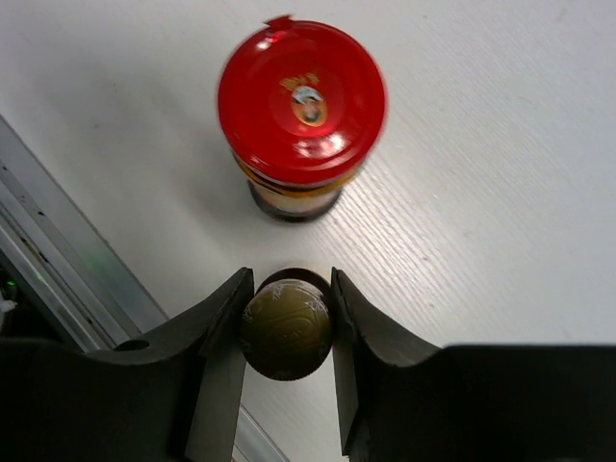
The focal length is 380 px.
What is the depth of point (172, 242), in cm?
26.7
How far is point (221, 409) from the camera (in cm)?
9.4
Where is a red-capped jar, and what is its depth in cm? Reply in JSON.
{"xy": [302, 89], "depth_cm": 14.2}
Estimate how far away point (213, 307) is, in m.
0.10
